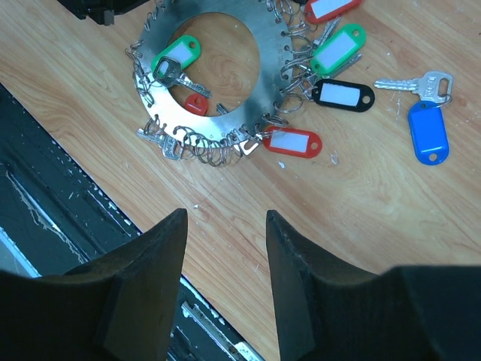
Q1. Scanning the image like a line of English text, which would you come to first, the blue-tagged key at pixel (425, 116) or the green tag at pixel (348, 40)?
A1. the green tag

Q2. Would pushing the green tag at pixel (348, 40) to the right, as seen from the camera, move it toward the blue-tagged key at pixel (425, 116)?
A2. yes

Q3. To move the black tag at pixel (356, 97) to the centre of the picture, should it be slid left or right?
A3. left

